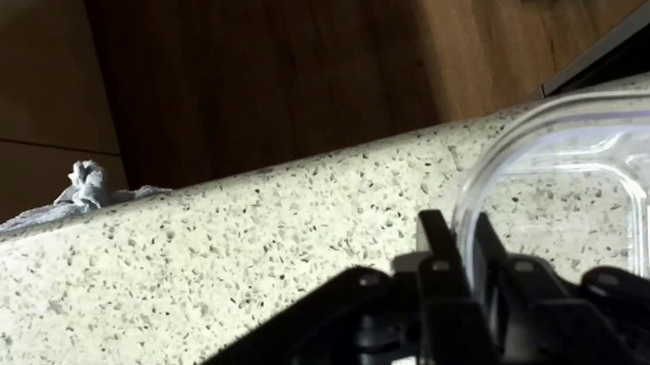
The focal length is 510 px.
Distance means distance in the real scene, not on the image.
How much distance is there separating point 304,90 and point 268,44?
0.435ft

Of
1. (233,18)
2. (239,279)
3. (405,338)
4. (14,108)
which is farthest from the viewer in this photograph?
(233,18)

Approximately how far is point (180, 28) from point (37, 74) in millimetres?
369

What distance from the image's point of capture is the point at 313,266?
265 mm

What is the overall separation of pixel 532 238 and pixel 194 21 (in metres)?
1.087

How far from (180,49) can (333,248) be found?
3.389ft

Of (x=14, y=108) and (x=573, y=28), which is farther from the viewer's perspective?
(x=573, y=28)

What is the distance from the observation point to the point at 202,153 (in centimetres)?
117.2

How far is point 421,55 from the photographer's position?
1093 millimetres

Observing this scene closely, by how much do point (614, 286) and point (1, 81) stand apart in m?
0.896

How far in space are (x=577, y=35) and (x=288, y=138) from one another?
25.64 inches

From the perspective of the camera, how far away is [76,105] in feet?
3.235

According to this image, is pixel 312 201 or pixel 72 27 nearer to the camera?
pixel 312 201

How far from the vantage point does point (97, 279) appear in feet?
0.941

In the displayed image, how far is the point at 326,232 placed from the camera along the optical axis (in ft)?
0.868

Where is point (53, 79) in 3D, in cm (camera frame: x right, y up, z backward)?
(-47.2, 17.9, -94.0)

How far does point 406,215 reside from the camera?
0.258 metres

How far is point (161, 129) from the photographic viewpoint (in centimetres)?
118.9

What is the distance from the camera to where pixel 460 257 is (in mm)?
134

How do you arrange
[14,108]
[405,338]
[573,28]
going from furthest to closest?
1. [573,28]
2. [14,108]
3. [405,338]

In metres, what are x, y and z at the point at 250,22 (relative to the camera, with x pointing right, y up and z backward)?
(-0.162, 0.354, -1.161)

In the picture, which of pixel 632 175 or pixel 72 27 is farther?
pixel 72 27

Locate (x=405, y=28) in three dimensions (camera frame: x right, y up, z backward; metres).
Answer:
(0.174, 0.333, -1.101)
